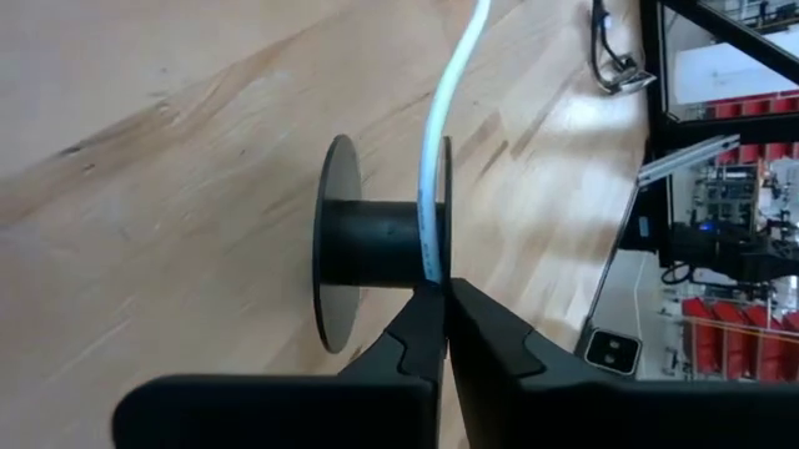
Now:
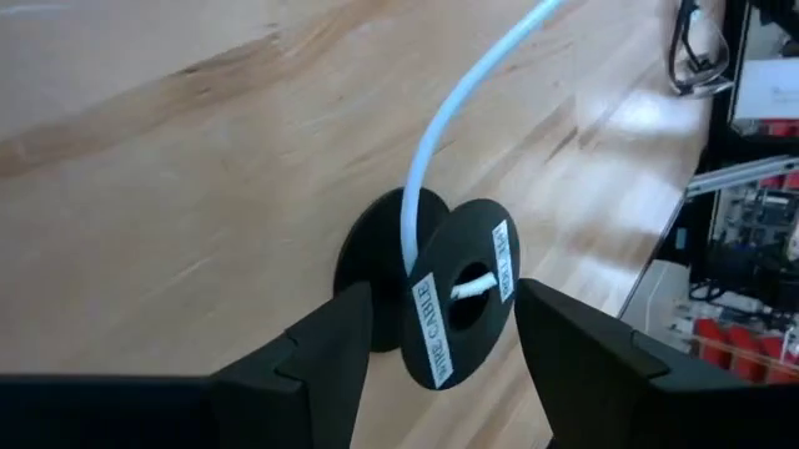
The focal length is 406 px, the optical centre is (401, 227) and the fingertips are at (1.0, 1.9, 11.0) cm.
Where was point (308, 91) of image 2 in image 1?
[206, 150]
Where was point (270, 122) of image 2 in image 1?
[167, 186]
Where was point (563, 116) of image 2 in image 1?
[490, 132]
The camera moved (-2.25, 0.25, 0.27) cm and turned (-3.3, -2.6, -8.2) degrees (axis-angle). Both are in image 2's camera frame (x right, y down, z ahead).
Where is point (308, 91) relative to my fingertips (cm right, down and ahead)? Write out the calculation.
Match in image 1: (206, 150)
Lens distortion: small
With the camera's turn undone = (206, 150) rotated by (3.3, 2.6, 8.2) degrees = (240, 102)
Parallax in x = 240 - 308 = -68 px
Pixels from centre = 240 - 401 = -161 px
Depth = (focal length × move right - pixels from centre × move ahead) / parallax = (406 × (-2.25) - (-161) × 0.27) / (-68) = (-913.5 - (-43.47)) / (-68) = -870.03 / (-68) = 12.8 cm
Right of the camera = (x - centre x) × depth / focal length = (308 - 401) × 12.8 / 406 = -2.9 cm
Down from the camera = (y - centre y) × depth / focal length = (91 - 227) × 12.8 / 406 = -4.3 cm
From the fingertips = (right, down, depth) - fingertips = (-2.9, -4.3, 12.8) - (1.0, 1.9, 11.0) = (-3.9, -6.2, 1.8) cm
Between the fingers? no
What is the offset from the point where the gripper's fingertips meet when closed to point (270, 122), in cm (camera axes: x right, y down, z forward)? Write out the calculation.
Match in image 1: (167, 186)
Lens distortion: small
With the camera's turn undone = (167, 186) rotated by (3.3, 2.6, 8.2) degrees = (198, 132)
Parallax in x = 198 - 270 = -72 px
Pixels from centre = 198 - 401 = -203 px
Depth = (focal length × move right - pixels from centre × move ahead) / parallax = (406 × (-2.25) - (-203) × 0.27) / (-72) = (-913.5 - (-54.81)) / (-72) = -858.69 / (-72) = 11.9 cm
Right of the camera = (x - centre x) × depth / focal length = (270 - 401) × 11.9 / 406 = -3.8 cm
Down from the camera = (y - centre y) × depth / focal length = (122 - 227) × 11.9 / 406 = -3.1 cm
From the fingertips = (right, down, depth) - fingertips = (-3.8, -3.1, 11.9) - (1.0, 1.9, 11.0) = (-4.8, -5.0, 0.9) cm
Between the fingers? no
